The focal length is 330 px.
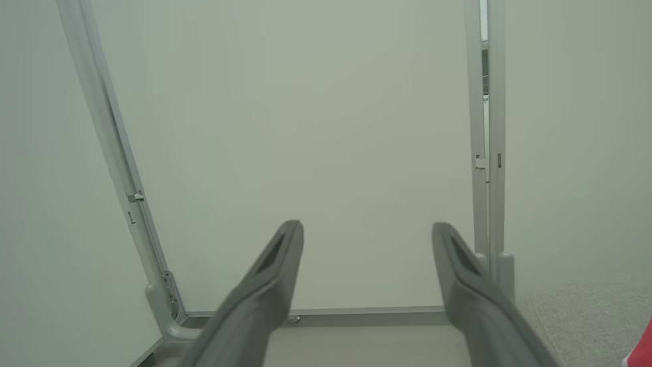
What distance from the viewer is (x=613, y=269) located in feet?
2.39

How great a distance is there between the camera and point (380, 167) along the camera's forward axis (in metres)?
0.84

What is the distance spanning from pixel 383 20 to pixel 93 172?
0.80 metres

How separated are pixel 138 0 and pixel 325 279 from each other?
0.90 m

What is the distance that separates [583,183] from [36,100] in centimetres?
124.8

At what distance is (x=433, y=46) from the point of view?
0.75m

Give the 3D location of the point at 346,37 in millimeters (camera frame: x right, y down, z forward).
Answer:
(51, -348, 793)

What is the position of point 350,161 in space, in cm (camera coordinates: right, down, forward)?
(6.4, -5.7, 85.6)

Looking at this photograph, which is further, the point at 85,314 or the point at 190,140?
the point at 190,140

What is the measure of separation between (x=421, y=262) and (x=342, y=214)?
0.26 meters

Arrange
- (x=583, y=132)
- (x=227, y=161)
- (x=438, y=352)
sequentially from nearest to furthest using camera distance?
(x=583, y=132)
(x=438, y=352)
(x=227, y=161)

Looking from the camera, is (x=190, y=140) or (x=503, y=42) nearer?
(x=503, y=42)

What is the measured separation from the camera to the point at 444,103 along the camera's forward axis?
0.77 m

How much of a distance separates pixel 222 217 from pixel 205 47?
0.46 m

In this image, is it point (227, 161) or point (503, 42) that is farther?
point (227, 161)

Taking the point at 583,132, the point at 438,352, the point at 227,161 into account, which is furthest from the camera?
the point at 227,161

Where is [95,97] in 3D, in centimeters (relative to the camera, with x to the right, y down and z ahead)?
(-58.4, -21.9, 87.5)

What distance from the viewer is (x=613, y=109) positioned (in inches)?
26.49

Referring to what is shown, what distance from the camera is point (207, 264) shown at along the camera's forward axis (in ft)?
3.40

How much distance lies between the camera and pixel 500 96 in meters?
0.74

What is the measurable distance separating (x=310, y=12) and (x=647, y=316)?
2.763ft

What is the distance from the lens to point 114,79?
95.7cm

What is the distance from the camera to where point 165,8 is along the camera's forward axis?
0.88 meters
